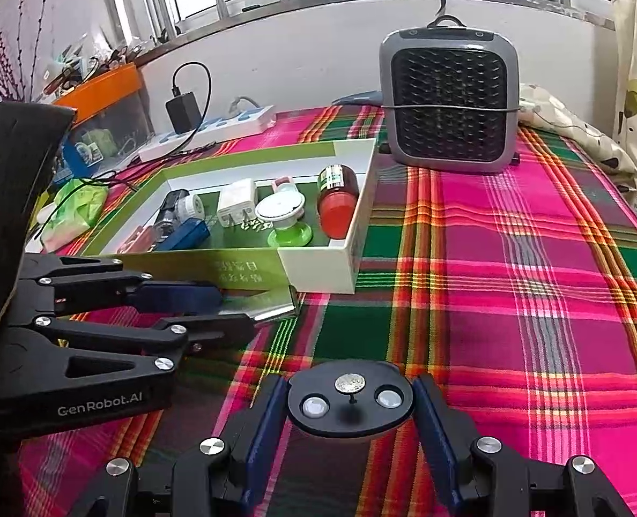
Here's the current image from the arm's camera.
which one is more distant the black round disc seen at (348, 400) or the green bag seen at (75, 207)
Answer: The green bag.
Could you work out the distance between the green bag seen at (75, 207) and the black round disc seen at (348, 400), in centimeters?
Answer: 44.3 centimeters.
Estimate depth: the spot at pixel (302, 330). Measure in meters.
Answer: 0.174 meters.
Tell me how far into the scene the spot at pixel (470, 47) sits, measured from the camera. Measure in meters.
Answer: 0.195 meters.
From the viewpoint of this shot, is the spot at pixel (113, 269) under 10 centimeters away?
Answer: No.
